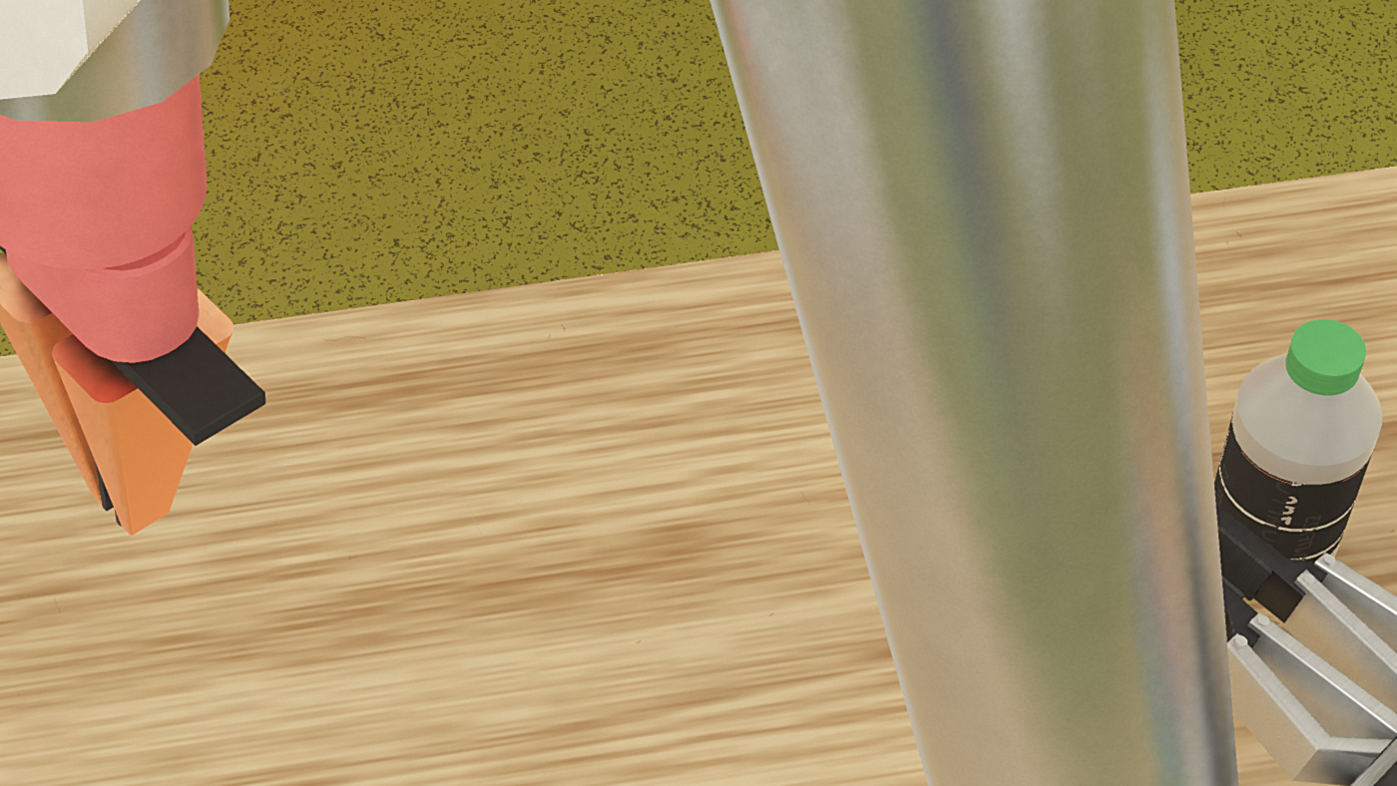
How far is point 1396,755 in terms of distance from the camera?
2.443 ft

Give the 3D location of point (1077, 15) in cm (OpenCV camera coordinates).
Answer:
(5.7, -5.7, 31.8)

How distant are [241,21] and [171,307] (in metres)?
1.739

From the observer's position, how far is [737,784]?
90.2cm

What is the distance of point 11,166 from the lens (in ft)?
1.666

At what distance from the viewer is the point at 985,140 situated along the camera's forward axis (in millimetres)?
328

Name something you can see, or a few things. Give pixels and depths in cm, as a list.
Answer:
- bottle (1301, 442): 87.6 cm

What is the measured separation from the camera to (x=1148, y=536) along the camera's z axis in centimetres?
40.9

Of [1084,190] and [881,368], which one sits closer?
[1084,190]

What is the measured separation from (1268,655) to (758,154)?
0.464m

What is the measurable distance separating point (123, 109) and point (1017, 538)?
232mm

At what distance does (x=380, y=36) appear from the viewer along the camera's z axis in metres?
2.199

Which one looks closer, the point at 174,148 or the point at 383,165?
the point at 174,148

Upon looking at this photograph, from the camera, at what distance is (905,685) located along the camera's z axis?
48.0cm

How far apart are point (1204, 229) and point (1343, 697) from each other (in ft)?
1.274

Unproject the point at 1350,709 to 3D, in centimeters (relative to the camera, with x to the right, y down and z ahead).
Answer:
(23.2, 11.3, 75.1)

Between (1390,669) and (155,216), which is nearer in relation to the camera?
(155,216)

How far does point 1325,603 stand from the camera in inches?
30.50
